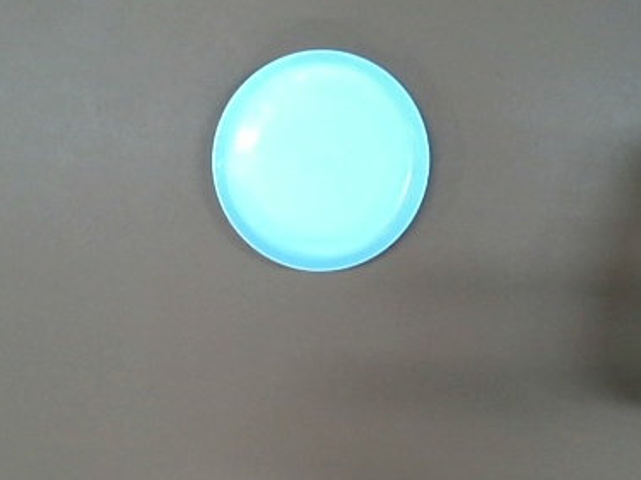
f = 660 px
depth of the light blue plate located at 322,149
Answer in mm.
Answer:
578 mm.
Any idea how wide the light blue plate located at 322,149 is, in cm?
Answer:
18.5 cm.
